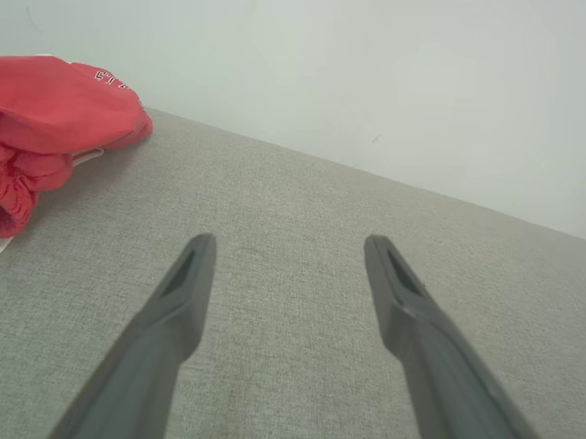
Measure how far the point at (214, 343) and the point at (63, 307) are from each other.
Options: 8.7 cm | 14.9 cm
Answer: 8.7 cm
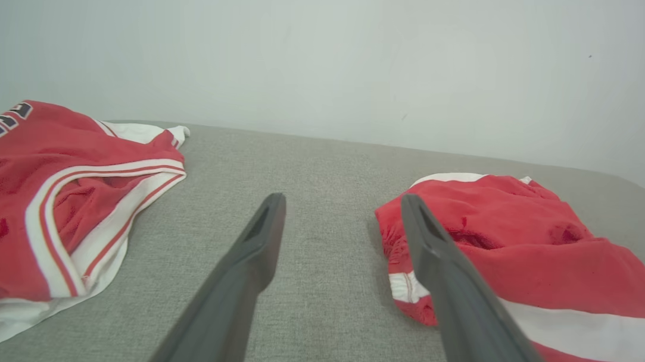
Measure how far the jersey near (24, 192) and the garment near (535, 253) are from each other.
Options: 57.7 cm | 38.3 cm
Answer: 38.3 cm
